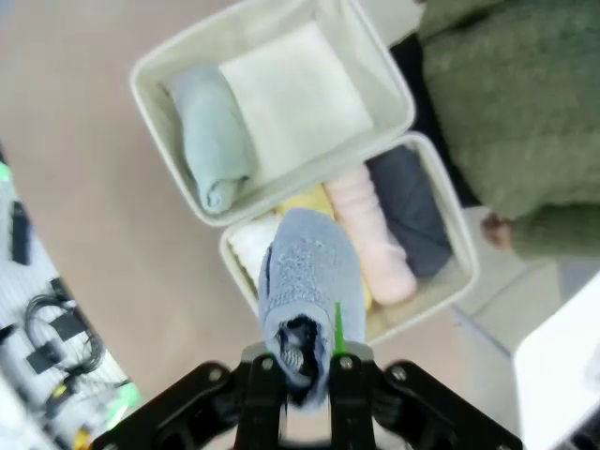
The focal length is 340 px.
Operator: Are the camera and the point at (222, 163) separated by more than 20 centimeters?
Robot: yep
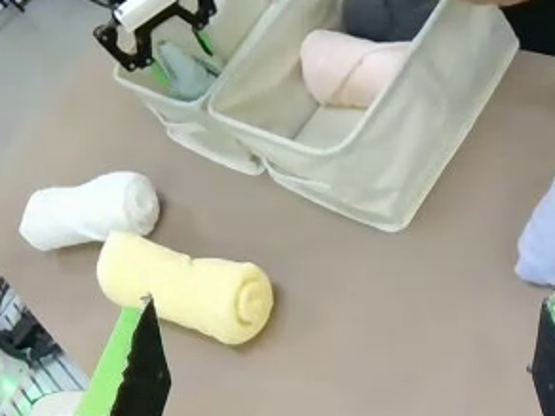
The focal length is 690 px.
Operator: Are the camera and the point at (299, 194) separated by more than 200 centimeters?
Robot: nope
